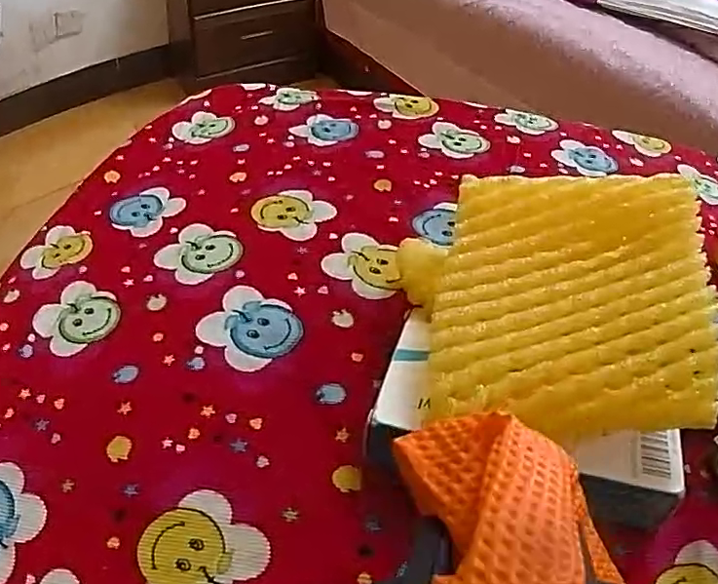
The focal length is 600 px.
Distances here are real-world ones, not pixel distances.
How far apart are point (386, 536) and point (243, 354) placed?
0.277 ft

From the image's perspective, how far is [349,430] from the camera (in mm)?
182

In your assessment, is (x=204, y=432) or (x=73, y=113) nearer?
(x=204, y=432)

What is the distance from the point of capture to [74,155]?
1.590 meters

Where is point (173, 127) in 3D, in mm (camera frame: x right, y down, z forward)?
(-116, -101, 346)

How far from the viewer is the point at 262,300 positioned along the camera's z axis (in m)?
0.228

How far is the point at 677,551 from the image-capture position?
0.470ft

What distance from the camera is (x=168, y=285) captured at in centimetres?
23.7

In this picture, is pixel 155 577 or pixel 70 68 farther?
pixel 70 68

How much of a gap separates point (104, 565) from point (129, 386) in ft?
0.215

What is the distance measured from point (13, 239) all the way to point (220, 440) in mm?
1404

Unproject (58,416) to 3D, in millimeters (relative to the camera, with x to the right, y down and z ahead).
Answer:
(-106, 38, 187)

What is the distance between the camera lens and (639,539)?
14.8 centimetres

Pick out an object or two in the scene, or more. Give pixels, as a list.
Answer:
- crumpled orange foam net (507, 520)

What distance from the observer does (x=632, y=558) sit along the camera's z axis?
5.64 inches

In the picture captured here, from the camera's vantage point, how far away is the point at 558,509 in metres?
0.091

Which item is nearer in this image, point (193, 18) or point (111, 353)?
point (111, 353)

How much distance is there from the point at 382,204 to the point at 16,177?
1661 millimetres
